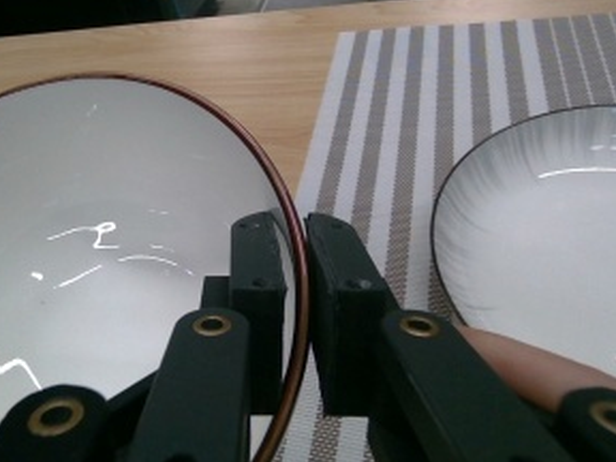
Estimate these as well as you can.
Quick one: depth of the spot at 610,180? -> 10.4 in.
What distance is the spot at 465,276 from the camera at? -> 9.2 in.
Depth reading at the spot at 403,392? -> 2.5 in.
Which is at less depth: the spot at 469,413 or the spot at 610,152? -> The spot at 469,413.
